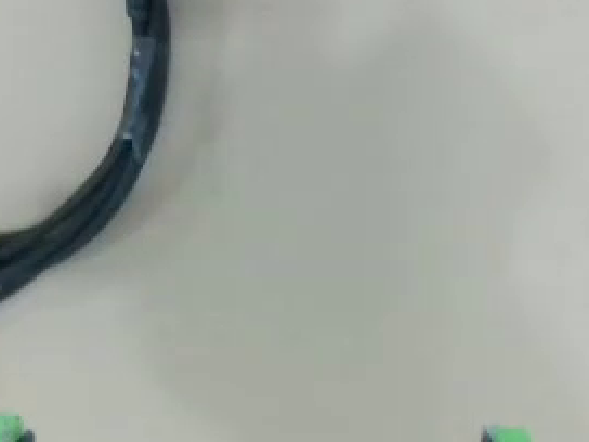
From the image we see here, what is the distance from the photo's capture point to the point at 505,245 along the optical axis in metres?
0.26

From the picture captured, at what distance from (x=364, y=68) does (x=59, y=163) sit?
109 mm

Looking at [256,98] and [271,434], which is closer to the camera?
[256,98]

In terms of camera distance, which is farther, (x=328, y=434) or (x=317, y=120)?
(x=328, y=434)

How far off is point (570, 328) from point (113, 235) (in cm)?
16.3

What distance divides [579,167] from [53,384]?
0.669ft

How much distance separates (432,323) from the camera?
26.6cm

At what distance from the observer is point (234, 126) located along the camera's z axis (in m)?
0.26

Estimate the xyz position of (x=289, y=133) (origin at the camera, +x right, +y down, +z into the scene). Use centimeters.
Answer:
(-0.2, -2.9, 25.6)

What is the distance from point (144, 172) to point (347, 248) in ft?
0.24

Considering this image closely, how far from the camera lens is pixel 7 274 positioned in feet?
0.86

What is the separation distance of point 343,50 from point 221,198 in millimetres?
63

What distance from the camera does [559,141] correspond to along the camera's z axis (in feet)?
0.82

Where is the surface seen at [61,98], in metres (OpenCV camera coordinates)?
(-0.079, -0.042, 0.259)

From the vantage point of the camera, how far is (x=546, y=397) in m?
0.27

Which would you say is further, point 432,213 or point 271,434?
point 271,434

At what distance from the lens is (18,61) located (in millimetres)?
257

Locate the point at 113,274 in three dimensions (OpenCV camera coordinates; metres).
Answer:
(-0.063, 0.019, 0.270)

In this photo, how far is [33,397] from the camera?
0.28 metres

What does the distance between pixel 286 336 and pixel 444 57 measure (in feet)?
0.36

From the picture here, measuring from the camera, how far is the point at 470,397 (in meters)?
0.27
